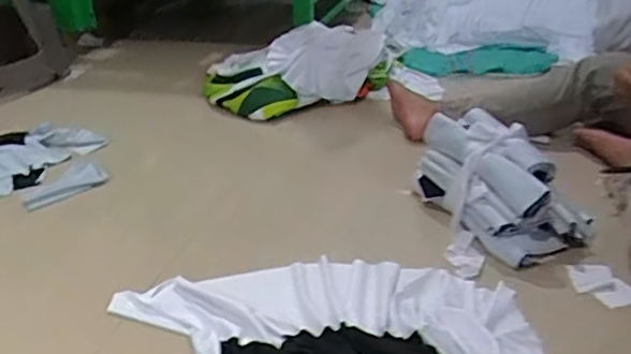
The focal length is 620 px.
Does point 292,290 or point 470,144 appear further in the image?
point 470,144

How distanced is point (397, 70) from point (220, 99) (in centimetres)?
60.3

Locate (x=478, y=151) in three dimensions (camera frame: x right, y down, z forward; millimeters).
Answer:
(318, -49, 1213)

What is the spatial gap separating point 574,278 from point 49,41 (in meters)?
1.728

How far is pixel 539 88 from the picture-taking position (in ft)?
5.245

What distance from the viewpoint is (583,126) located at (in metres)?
1.632

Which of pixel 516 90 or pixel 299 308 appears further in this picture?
pixel 516 90

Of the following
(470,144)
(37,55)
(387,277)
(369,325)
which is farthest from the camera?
(37,55)

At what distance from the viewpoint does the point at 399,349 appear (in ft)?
2.829

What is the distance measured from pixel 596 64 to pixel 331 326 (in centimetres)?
121.8

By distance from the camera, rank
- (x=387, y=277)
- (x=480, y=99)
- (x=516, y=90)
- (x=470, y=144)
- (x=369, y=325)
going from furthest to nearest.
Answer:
1. (x=480, y=99)
2. (x=516, y=90)
3. (x=470, y=144)
4. (x=387, y=277)
5. (x=369, y=325)

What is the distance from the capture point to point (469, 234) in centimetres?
114.2

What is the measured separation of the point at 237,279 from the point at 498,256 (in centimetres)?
46.2

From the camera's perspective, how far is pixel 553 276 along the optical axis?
3.540 ft

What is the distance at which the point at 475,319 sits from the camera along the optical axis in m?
0.930

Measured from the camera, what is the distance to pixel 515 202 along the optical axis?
1.113 metres

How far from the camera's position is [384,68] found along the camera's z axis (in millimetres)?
1962

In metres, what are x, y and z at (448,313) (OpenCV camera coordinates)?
(0.199, 0.206, 0.932)

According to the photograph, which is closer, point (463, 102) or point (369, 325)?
point (369, 325)

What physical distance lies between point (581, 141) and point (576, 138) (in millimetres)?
15

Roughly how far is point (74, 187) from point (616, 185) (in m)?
1.186

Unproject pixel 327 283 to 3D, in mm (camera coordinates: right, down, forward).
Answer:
(21, 180, 1046)

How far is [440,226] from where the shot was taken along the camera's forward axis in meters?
1.274
